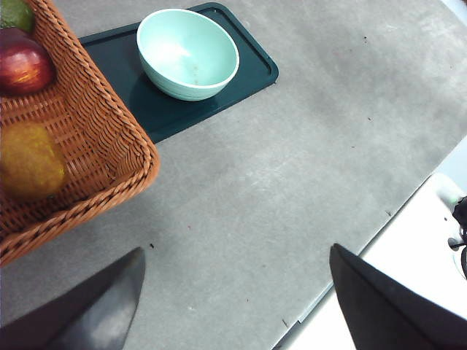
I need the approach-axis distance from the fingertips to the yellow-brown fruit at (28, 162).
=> 15.8 centimetres.
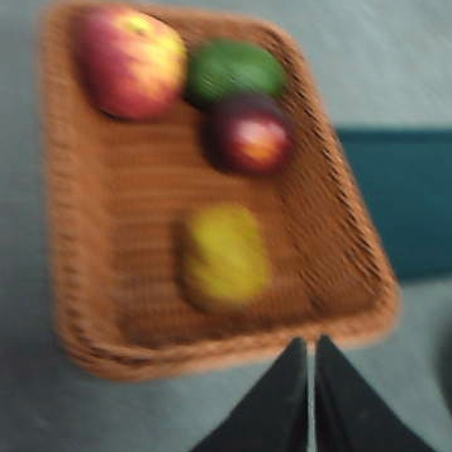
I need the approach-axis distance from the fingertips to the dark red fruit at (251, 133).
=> 29.4 centimetres.
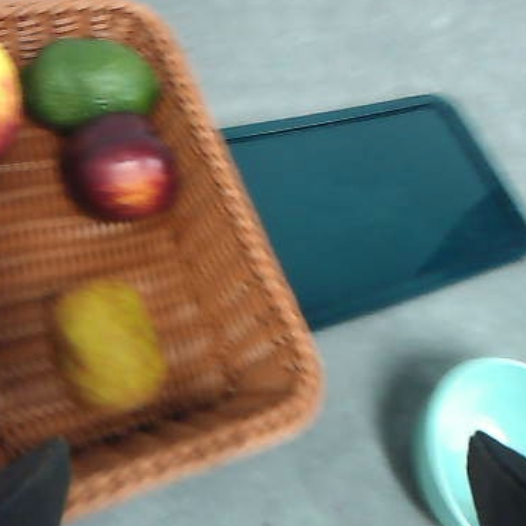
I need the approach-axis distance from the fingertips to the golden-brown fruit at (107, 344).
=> 18.6 centimetres.
